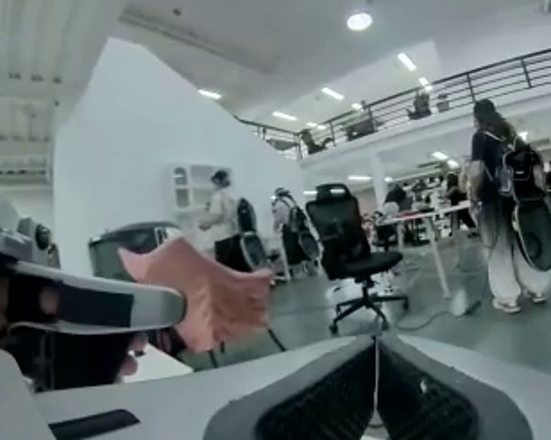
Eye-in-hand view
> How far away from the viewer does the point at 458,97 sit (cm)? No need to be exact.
I'd say 467 centimetres.
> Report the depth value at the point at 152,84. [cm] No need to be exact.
Approximately 361 centimetres.
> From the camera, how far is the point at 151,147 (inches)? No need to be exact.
Around 136 inches.
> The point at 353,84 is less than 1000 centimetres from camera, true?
yes
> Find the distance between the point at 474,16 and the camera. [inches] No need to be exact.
It's roughly 159 inches from the lens.
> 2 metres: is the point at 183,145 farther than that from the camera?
yes
